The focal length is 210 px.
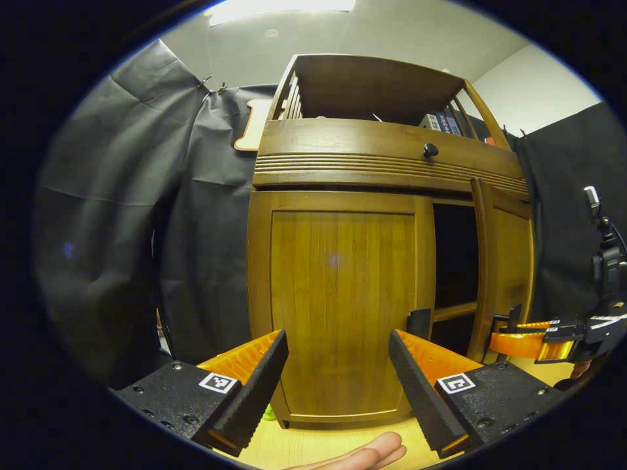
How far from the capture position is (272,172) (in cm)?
28.7

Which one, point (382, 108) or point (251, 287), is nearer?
point (251, 287)

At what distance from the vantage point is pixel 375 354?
0.251 meters

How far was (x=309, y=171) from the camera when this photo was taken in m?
0.285

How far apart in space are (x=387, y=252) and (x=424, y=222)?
0.077m

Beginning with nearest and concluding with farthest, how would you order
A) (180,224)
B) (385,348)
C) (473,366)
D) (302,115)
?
(473,366) → (385,348) → (180,224) → (302,115)

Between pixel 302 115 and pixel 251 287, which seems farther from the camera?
pixel 302 115

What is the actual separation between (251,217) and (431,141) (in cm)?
33.1

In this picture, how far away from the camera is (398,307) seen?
25.9cm

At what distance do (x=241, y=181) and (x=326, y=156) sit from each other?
0.526 metres

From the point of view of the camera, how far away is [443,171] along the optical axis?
277 mm

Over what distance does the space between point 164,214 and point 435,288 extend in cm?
67.3

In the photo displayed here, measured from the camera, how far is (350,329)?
257mm

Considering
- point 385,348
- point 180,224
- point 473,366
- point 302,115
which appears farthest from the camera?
point 302,115

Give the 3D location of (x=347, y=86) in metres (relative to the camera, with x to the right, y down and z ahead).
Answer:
(0.100, -0.608, 0.564)

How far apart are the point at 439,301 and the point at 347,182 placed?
249 mm

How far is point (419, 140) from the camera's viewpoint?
292 millimetres

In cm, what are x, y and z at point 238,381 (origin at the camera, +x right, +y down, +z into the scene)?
(-3.7, 7.4, 6.8)

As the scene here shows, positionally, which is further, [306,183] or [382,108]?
[382,108]

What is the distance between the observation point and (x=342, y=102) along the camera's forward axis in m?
0.660

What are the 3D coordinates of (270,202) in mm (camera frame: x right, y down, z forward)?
(-60, -50, 279)

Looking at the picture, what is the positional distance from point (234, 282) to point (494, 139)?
0.936 m

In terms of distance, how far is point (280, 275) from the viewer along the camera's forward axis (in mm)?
267
